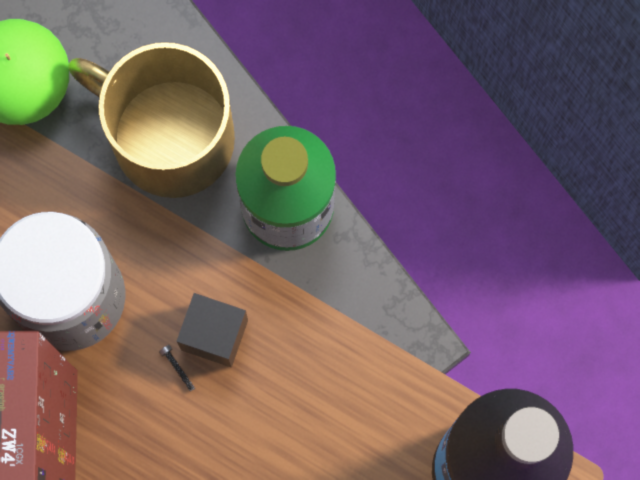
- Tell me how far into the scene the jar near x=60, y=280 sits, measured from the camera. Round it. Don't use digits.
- One hundred twenty-nine centimetres
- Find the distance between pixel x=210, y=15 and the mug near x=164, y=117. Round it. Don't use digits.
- Ninety-two centimetres
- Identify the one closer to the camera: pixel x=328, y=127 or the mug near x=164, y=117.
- The mug near x=164, y=117
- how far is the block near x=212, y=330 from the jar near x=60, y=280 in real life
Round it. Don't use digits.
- Twelve centimetres
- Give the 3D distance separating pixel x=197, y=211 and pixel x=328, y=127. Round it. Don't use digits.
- Ninety centimetres
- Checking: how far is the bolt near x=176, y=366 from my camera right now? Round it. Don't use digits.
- One hundred forty centimetres
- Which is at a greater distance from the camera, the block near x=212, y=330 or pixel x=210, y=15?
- Pixel x=210, y=15
